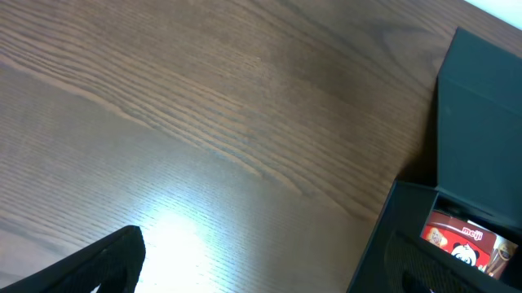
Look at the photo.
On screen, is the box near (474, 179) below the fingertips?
No.

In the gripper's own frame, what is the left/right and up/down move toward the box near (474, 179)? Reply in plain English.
To line the gripper up with the box near (474, 179) in its own frame, it should move 25.2 cm right and 10.0 cm down.

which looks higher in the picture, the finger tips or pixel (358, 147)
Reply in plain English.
Pixel (358, 147) is higher in the picture.

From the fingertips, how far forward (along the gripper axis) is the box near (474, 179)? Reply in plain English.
Only counting the approach direction, the box near (474, 179) is forward of the fingertip plane by 19.4 cm.

